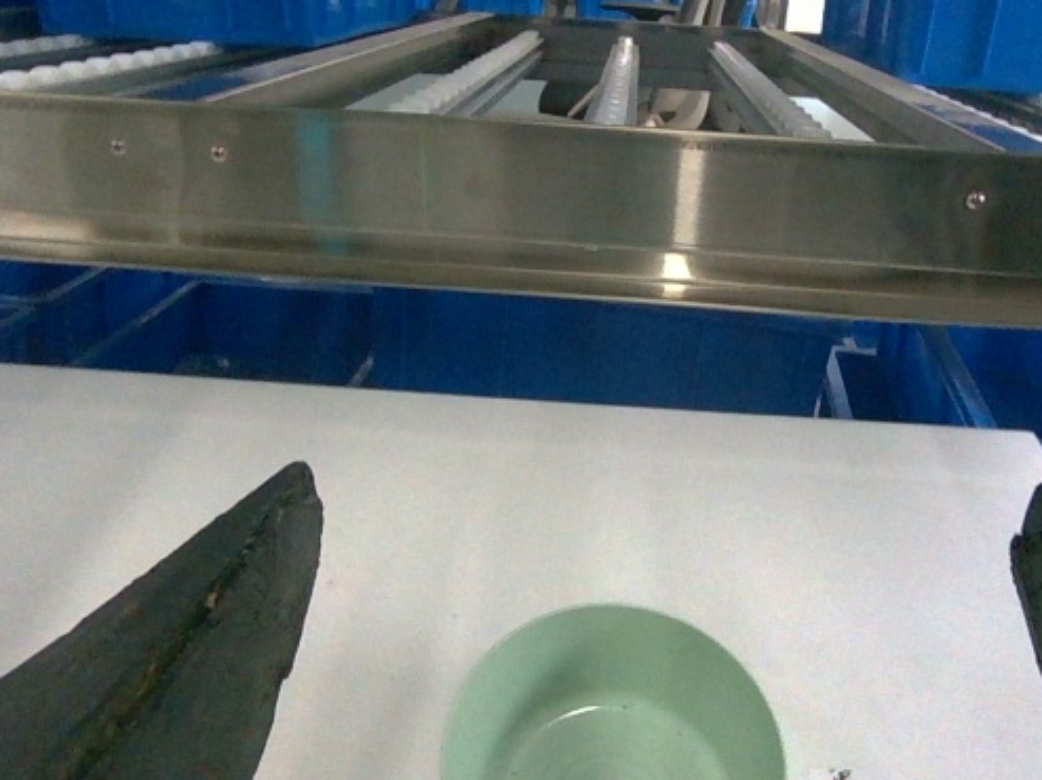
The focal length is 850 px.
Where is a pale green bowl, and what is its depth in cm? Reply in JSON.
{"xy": [616, 709], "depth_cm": 34.7}
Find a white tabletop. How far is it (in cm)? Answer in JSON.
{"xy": [538, 479], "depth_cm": 47.4}
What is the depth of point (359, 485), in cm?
46.2
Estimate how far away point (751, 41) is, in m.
1.202
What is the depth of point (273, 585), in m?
0.086
